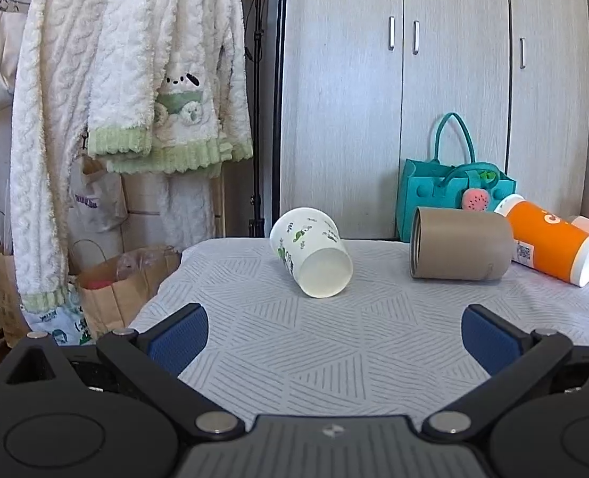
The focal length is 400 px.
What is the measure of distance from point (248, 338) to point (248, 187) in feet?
3.719

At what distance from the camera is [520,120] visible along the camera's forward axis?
102.1cm

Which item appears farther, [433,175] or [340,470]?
[433,175]

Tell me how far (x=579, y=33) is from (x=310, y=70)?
3.039ft

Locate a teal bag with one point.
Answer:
(454,200)

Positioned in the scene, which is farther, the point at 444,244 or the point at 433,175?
the point at 433,175

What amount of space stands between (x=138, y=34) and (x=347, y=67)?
1.959 ft

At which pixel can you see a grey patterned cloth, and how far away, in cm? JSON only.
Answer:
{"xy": [353, 354], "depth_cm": 27.0}

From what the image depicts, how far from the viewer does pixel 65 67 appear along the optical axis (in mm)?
713

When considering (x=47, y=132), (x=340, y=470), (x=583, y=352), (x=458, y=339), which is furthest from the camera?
(x=47, y=132)

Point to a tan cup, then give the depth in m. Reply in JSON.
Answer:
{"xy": [462, 251], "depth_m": 0.365}

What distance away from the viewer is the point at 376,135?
1040mm

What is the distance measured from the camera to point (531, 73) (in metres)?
0.975

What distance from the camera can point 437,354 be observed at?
266mm

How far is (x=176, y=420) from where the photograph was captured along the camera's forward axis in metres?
0.063

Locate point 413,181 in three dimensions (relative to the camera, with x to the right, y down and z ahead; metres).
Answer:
(0.275, -0.133, 0.887)

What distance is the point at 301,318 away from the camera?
0.321m

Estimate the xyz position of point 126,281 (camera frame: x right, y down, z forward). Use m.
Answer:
(-0.418, 0.108, 0.922)

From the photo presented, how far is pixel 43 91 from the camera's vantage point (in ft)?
2.270

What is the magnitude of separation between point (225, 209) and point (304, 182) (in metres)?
0.312

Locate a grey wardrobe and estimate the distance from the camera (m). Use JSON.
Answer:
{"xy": [432, 73], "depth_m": 0.986}
